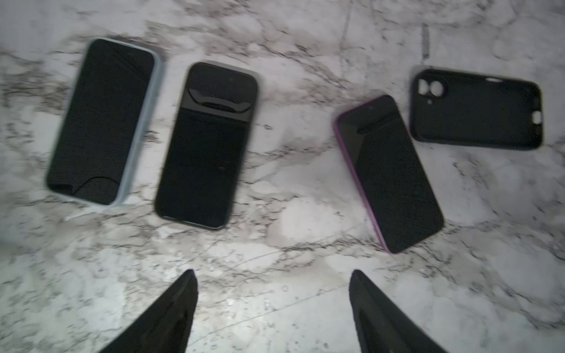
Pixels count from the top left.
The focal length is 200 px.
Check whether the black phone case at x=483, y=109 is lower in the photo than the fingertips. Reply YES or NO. NO
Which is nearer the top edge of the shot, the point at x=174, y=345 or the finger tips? the finger tips
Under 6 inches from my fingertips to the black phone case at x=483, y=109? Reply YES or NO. NO
